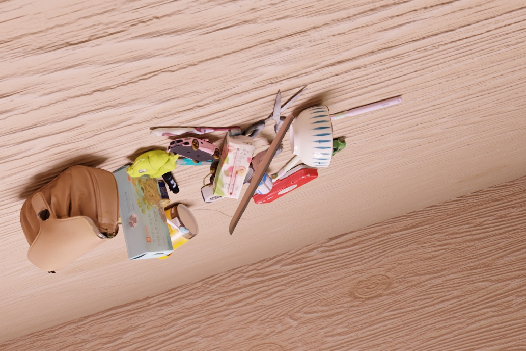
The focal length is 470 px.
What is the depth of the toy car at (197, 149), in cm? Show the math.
Opposite edges: (168, 146), (220, 152)
Physical span ≈ 9.5 cm
Span in the image = √((220 - 168)² + (152 - 146)²) = 52 px
Depth = focal length · physical span / span in the image = 470 · 9.5 / 52 = 85.9 cm
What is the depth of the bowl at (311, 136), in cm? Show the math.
Opposite edges: (313, 106), (313, 167)
Physical span ≈ 11.4 cm
Span in the image = 167 - 106 = 61 px
Depth = focal length · physical span / span in the image = 470 · 11.4 / 61 = 87.8 cm
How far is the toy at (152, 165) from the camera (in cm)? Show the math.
Opposite edges: (132, 164), (176, 166)
Physical span ≈ 8.1 cm
Span in the image = √((176 - 132)² + (166 - 164)²) = 44 px
Depth = focal length · physical span / span in the image = 470 · 8.1 / 44 = 86.5 cm
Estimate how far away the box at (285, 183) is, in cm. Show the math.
Opposite edges: (253, 201), (316, 168)
Physical span ≈ 19.5 cm
Span in the image = √((316 - 253)² + (201 - 168)²) = 71 px
Depth = focal length · physical span / span in the image = 470 · 19.5 / 71 = 129.1 cm
